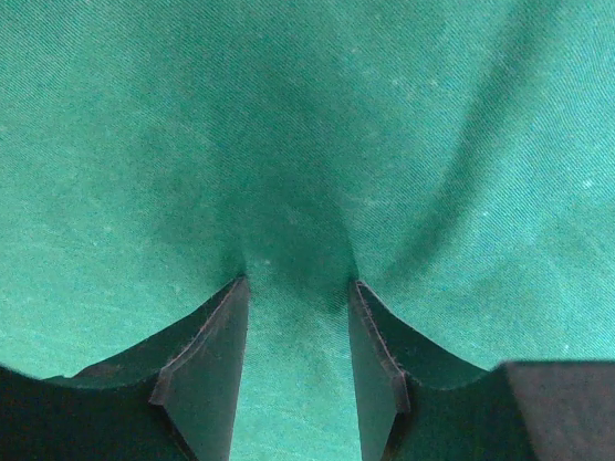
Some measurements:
Input: distance camera point (378, 411)
(Unit: m) Answer in a sentence.
Output: Relative to the camera, point (378, 411) sits at a depth of 0.079 metres.
Input: Depth reading at point (120, 232)? (Unit: m) Answer in a sentence.
Output: Relative to the camera, point (120, 232) sits at a depth of 0.150 metres.
Input: Which has the larger depth value, point (11, 191) or point (19, 50)? Answer in a sentence.
Output: Ranking point (11, 191) and point (19, 50) by depth, the farther comes out as point (11, 191).
Input: Which of point (44, 331) and point (190, 29) is at the front, depth-wise? Answer in a sentence.
Output: Of point (44, 331) and point (190, 29), the shallower in depth is point (190, 29).
Input: depth from camera for point (595, 127)
(Unit: m) Answer in a sentence.
Output: Point (595, 127) is at a depth of 0.125 metres.
